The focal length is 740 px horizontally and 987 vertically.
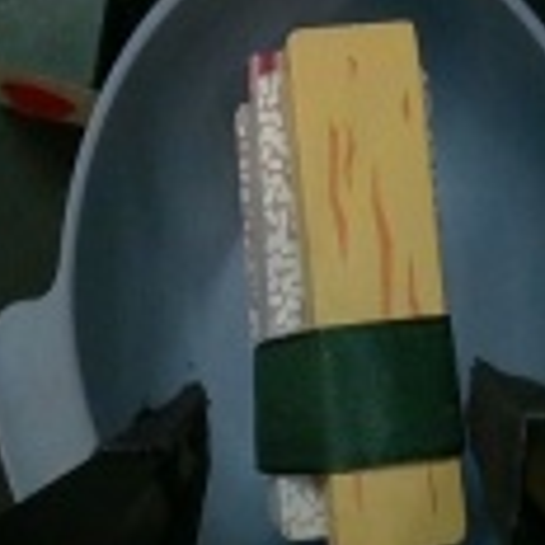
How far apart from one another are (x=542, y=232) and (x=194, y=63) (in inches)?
3.57

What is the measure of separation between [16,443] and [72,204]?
0.129ft

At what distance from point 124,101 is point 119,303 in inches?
1.42

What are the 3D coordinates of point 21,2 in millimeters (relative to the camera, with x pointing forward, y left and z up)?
(177, 59, 47)

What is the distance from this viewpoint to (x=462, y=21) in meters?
0.178

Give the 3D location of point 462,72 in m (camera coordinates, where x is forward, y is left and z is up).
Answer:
(0.189, -0.049, 0.038)

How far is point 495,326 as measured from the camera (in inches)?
7.59

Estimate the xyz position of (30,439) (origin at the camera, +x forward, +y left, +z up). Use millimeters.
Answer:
(155, 51, -26)

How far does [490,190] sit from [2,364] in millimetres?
125

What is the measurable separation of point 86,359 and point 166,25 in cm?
5.7

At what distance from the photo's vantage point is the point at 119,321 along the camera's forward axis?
0.576 feet

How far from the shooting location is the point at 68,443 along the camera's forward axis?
15.6 centimetres

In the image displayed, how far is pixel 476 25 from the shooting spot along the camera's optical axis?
17.6 centimetres

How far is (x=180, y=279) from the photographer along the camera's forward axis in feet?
0.649

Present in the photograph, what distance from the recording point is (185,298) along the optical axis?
0.199 m

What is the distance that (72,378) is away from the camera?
6.09 inches

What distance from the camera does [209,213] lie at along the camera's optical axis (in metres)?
0.201
